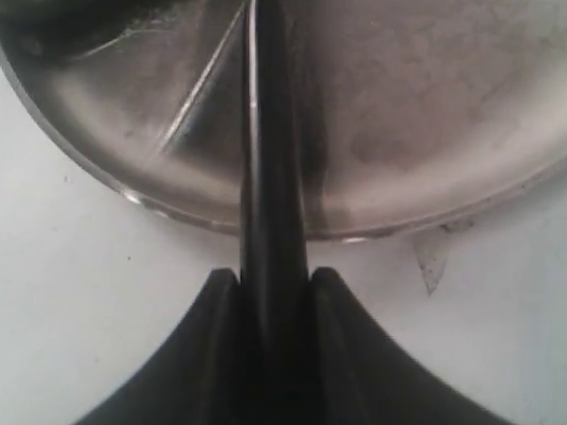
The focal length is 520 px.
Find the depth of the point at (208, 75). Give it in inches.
7.0 inches
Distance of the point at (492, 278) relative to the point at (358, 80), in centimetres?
7.7 centimetres
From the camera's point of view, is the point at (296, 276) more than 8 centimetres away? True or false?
true
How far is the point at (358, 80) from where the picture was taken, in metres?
0.171 metres
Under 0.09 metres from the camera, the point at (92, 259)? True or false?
false
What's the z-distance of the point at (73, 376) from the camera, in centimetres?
18.5 centimetres
